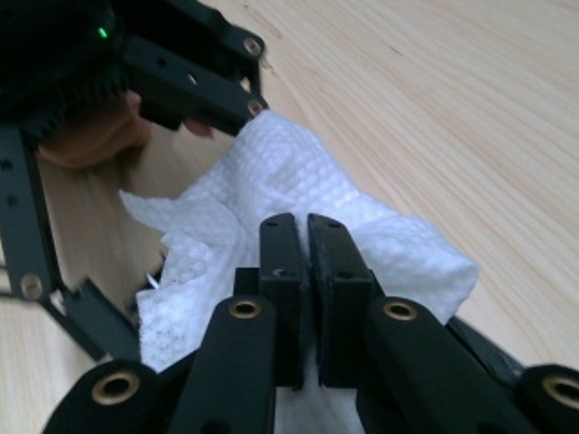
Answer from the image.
Question: Range to the surface at [339, 346] in cm? No need to be exact. Use a full sentence.
Answer: The camera sees the surface at [339, 346] at a depth of 7 cm.

Question: Range to the white wipe seen at [275, 208] in cm? No need to be exact. Use a full sentence.
Answer: The camera sees the white wipe seen at [275, 208] at a depth of 10 cm.

Question: Range to the surface at [272, 286] in cm? No need to be exact. Use a full sentence.
Answer: The camera sees the surface at [272, 286] at a depth of 7 cm.

Question: Range to the surface at [284, 132] in cm? No need to be exact. Use a full sentence.
Answer: The camera sees the surface at [284, 132] at a depth of 12 cm.

Question: Range to the surface at [422, 266] in cm? No need to be exact. Use a full sentence.
Answer: The camera sees the surface at [422, 266] at a depth of 9 cm.

Question: Range to the surface at [554, 67] in cm? No need to be exact. Use a full sentence.
Answer: The camera sees the surface at [554, 67] at a depth of 25 cm.

Question: Now determine: the surface at [319, 24] or the surface at [473, 107], which is farther from the camera? Use a full sentence.
Answer: Checking the surface at [319, 24] against the surface at [473, 107], the farther from the camera turns out to be the surface at [319, 24].

